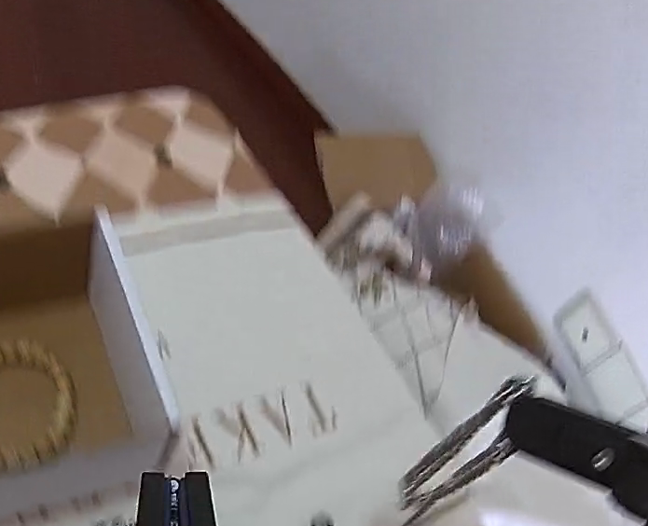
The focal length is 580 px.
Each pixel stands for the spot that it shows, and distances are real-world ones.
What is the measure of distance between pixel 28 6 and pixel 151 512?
61.64 inches

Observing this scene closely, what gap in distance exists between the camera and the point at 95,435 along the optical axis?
262 mm

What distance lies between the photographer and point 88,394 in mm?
274

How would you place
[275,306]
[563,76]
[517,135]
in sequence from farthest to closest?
[517,135]
[563,76]
[275,306]

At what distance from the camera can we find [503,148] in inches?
33.75

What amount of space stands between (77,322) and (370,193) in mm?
608

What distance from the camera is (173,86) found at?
1231 millimetres

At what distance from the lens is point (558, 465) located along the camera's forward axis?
0.516 feet

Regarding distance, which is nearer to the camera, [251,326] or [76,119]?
[251,326]

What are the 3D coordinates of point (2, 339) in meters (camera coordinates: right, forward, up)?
(-0.172, 0.271, -0.039)

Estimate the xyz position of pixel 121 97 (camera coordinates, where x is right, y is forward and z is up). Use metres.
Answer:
(-0.415, 1.142, 0.366)

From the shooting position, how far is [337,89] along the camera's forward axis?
1142 millimetres

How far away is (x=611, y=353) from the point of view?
752 mm

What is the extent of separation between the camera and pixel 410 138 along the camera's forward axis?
943mm

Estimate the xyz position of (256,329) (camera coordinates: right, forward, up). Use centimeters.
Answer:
(-4.1, 34.5, -4.1)

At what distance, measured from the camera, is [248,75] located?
53.81 inches

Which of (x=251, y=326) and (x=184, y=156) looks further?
(x=184, y=156)

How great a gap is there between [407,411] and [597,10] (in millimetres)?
635

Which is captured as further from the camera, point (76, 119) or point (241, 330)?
point (76, 119)

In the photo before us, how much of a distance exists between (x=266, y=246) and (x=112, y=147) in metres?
0.136

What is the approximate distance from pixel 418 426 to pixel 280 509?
111 millimetres

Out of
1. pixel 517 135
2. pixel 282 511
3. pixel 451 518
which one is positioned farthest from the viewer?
pixel 517 135

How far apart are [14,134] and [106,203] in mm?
98
